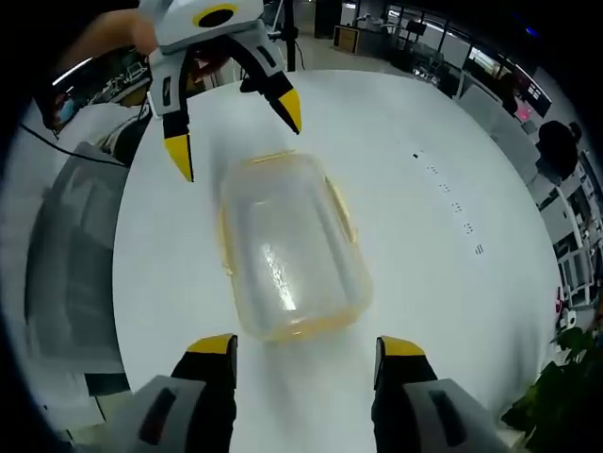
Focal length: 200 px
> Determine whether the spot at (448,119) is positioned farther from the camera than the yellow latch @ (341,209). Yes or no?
Yes.
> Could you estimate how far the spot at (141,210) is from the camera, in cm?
Roughly 26.1 cm.
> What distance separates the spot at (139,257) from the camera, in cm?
It's about 22.8 cm away.
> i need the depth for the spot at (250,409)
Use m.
Maybe 0.160 m.
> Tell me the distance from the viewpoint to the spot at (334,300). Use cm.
That's 21.5 cm.
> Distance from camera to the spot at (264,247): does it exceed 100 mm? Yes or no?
Yes.
